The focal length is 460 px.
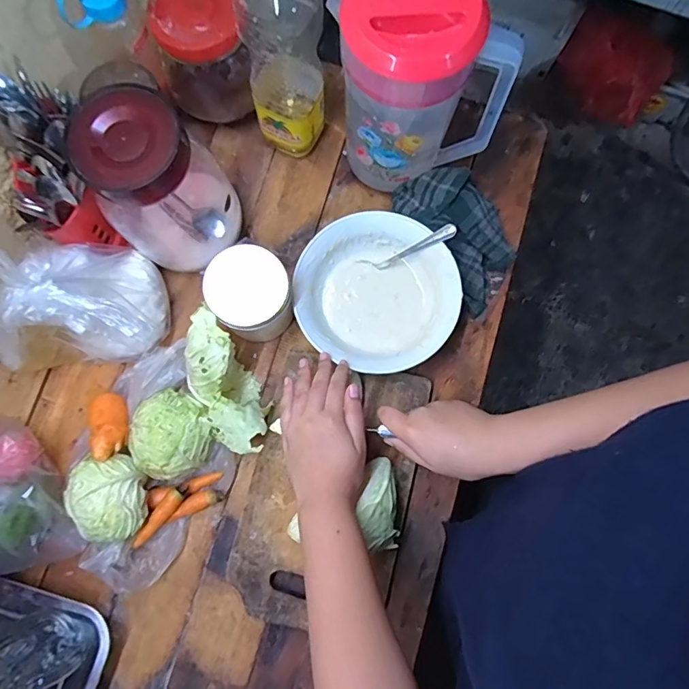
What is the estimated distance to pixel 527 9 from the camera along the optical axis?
49.26 inches

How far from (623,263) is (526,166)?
96.0cm

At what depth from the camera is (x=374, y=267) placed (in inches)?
22.67

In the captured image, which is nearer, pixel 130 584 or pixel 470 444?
pixel 470 444

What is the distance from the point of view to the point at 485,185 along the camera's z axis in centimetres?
61.4

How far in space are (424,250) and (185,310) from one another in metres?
0.305

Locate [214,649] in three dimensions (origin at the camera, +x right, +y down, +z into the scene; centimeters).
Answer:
(-14.4, 33.7, 51.2)

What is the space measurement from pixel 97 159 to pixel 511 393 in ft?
3.766

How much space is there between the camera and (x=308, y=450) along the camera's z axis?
17.36 inches

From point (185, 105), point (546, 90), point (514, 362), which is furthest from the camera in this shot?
point (546, 90)

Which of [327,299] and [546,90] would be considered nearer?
[327,299]

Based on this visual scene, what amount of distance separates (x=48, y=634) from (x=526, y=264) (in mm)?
1335

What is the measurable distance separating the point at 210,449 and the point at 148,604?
0.581 feet

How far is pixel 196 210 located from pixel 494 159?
38.9 cm

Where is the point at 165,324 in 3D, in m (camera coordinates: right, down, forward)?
(-0.216, -0.024, 0.558)

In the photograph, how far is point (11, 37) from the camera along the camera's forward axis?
1.569ft

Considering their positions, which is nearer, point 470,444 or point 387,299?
point 470,444

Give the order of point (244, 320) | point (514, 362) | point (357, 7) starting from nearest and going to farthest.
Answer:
point (357, 7), point (244, 320), point (514, 362)

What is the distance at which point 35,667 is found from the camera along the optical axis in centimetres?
44.9

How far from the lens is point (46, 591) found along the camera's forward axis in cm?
49.2

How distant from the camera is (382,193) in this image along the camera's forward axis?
0.607 meters

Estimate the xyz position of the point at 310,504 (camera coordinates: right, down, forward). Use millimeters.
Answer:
(-31, 145, 421)

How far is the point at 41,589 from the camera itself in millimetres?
499
